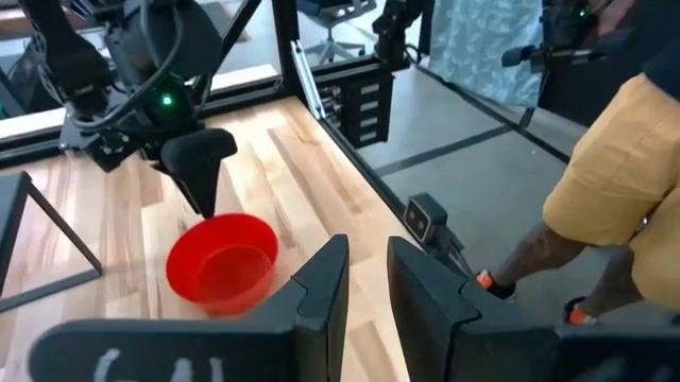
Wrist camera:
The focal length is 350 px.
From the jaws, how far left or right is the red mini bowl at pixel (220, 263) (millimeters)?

left by 160 millimeters

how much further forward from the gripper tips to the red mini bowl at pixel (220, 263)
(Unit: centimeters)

about 26.9 centimeters

